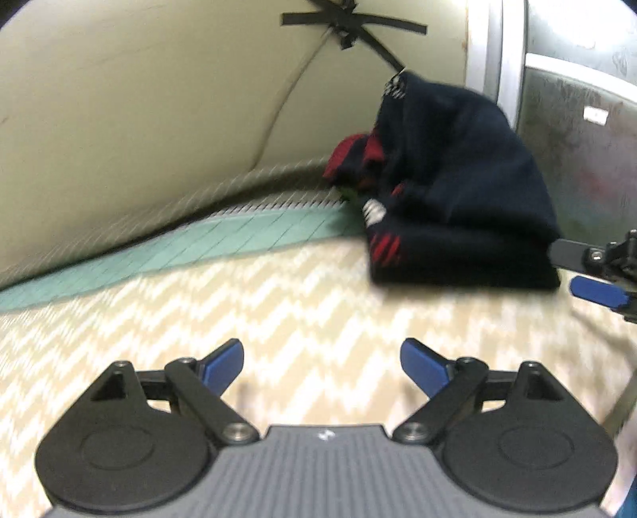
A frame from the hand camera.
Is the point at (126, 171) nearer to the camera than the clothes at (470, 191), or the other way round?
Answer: clothes at (470, 191)
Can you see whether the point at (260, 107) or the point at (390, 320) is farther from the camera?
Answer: point at (260, 107)
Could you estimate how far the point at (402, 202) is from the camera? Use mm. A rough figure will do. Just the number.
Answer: 219
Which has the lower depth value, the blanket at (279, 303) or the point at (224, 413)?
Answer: point at (224, 413)
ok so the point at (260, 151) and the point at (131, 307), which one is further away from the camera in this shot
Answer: point at (260, 151)
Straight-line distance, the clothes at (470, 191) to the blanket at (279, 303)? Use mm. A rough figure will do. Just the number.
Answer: 181
